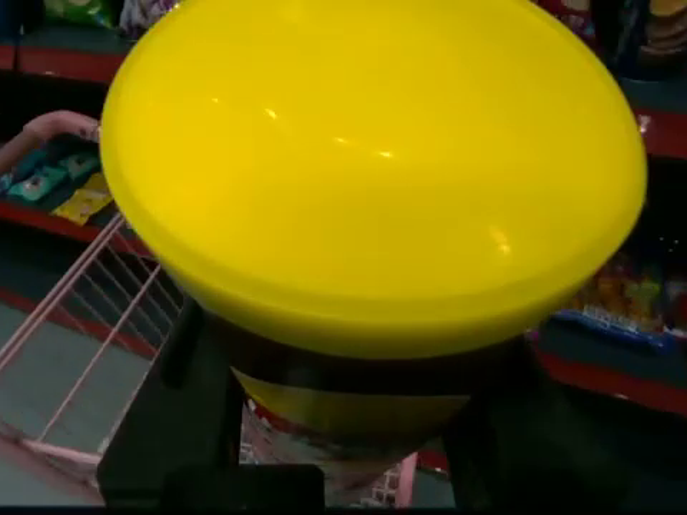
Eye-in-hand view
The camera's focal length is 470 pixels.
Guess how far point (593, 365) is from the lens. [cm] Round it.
Looks like 77 centimetres.

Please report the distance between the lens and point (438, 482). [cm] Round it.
109 centimetres.

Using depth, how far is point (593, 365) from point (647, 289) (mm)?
roughly 176 millimetres

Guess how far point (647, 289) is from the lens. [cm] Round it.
Around 83 centimetres.

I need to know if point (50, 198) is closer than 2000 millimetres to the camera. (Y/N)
Y

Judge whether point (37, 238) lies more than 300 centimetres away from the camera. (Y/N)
N

